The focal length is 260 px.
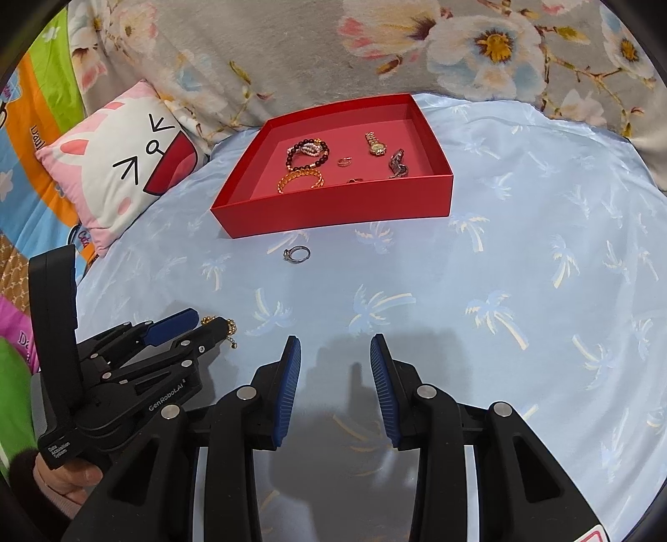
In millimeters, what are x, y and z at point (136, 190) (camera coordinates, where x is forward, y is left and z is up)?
(412, 432, 194)

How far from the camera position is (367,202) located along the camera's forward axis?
227mm

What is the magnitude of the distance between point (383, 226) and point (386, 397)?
7.24 inches

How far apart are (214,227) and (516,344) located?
353mm

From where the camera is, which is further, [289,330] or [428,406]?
[289,330]

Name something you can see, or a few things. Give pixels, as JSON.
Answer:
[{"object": "chain", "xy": [231, 327]}]

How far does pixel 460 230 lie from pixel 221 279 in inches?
9.28

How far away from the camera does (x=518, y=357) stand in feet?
0.44

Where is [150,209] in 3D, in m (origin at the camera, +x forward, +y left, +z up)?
(0.447, 0.407, 0.156)

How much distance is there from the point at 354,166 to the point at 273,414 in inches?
11.95

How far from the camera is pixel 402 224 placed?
235mm

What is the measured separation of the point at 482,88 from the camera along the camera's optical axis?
0.31m

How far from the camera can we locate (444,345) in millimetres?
156

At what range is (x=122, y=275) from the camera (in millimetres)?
310

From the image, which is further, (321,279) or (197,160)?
(197,160)

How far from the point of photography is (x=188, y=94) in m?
0.42

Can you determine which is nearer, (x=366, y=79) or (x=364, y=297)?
(x=364, y=297)

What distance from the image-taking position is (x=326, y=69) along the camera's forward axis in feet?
1.19
